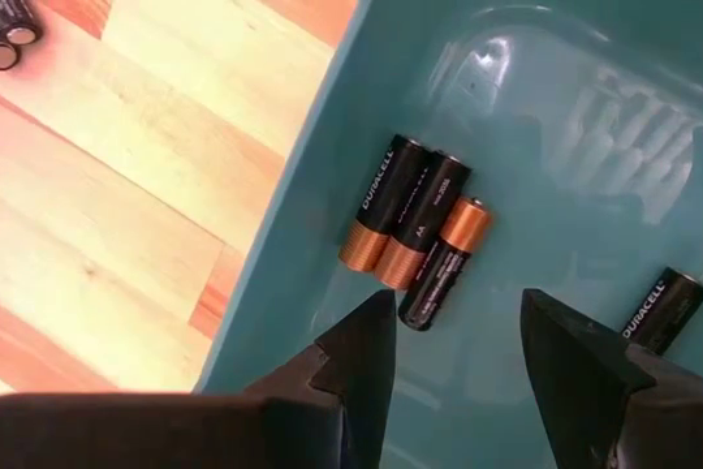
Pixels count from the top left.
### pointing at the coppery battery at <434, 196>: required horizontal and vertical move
Slide 0.4 centimeters left and 2.0 centimeters up.

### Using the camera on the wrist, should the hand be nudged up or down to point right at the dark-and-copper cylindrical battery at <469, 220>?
Camera frame says up.

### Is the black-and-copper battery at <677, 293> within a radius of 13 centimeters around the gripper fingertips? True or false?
true

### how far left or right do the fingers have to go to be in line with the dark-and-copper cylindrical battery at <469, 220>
0.7 centimeters right, approximately.

